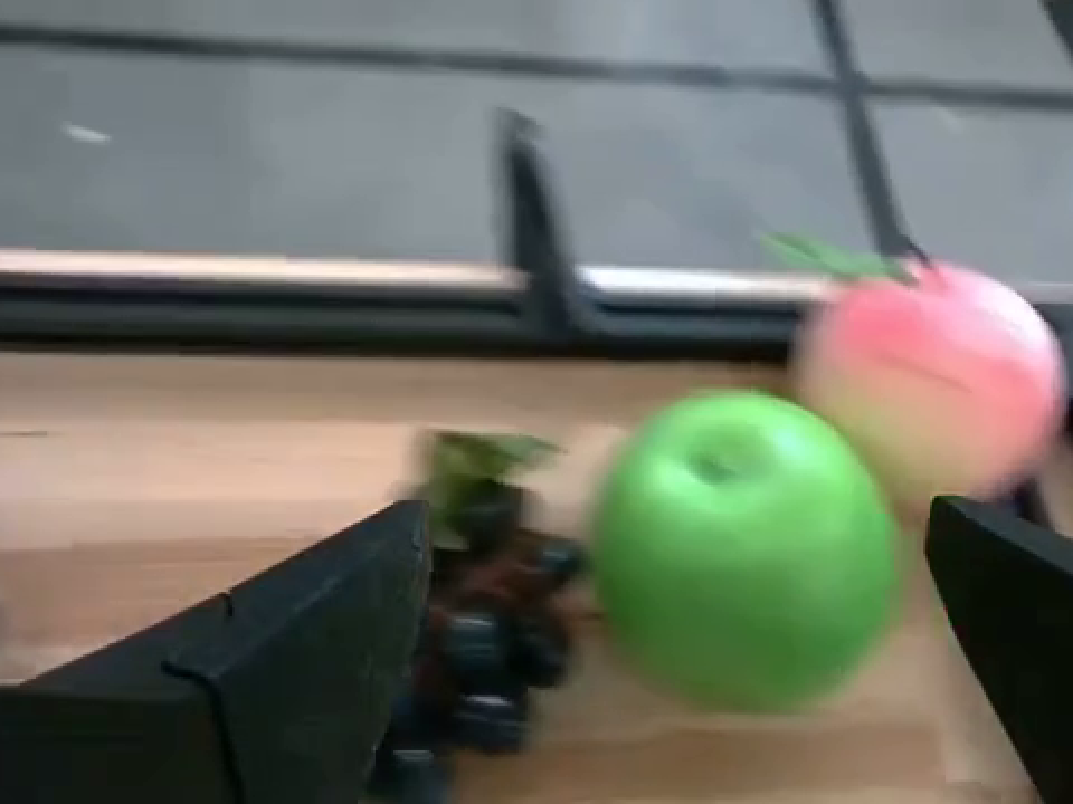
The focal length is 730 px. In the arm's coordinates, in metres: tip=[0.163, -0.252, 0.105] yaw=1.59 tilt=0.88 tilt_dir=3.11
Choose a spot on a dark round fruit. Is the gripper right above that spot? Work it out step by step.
Dark round fruit: pixel (542, 646)
Spot straight below the gripper: (645, 632)
Gap right in the picture ≈ -0.025 m
Gap up in the picture ≈ -0.002 m
Picture right, in the arm's axes = (cos(yaw), sin(yaw)) = (cos(1.59), sin(1.59)) = (-0.019, 1.000)
Picture up, in the arm's axes = (-sin(yaw), cos(yaw)) = (-1.000, -0.019)
Move = gap right · picture right + gap up · picture up = -0.025 · (-0.019, 1.000) + (-0.002) · (-1.000, -0.019) = (0.002, -0.025) m
New position = tip + move = (0.163, -0.252) + (0.002, -0.025) = (0.165, -0.277) m
Length of the move = √(0.002² + (-0.025)²) = 0.025 m
Lined up (within 0.02 m)? 0.025 ≥ 0.02, so no
